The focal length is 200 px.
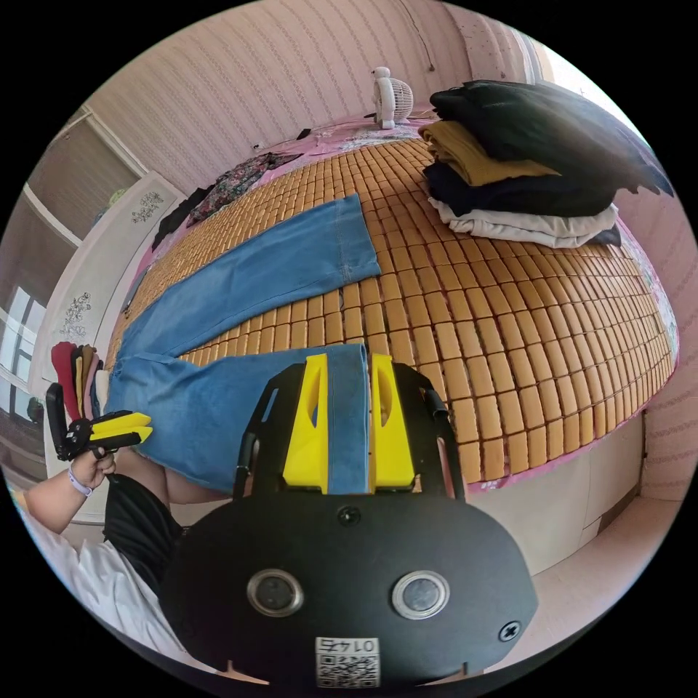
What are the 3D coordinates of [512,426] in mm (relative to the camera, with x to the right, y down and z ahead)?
(153, 66, 147)

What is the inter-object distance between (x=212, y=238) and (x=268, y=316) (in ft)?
1.608

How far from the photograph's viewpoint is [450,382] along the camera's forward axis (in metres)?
0.181

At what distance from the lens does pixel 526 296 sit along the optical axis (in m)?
0.179

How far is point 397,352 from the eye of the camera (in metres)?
0.205

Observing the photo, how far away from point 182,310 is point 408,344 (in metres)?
0.496

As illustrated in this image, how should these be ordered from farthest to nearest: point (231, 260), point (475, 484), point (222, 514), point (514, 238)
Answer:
point (231, 260) → point (514, 238) → point (475, 484) → point (222, 514)

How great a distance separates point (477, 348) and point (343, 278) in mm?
179

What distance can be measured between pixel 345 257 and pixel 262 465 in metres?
0.269

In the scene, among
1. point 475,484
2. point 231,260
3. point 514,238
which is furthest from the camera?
point 231,260

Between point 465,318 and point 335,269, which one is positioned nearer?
point 465,318

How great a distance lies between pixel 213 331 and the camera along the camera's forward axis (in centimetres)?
30.7

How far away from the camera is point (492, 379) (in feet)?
0.558

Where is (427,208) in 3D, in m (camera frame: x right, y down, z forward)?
(0.129, -0.238, 0.266)

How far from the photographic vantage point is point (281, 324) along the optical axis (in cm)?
26.6

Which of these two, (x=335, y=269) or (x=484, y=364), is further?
(x=335, y=269)

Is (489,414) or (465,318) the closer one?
(489,414)

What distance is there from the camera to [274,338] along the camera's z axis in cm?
26.1

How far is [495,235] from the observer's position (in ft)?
0.664

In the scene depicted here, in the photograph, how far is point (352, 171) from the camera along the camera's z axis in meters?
0.385

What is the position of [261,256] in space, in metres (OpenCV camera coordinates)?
(-0.162, -0.184, 0.333)

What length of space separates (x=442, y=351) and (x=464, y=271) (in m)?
0.111

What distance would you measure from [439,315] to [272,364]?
0.202 meters
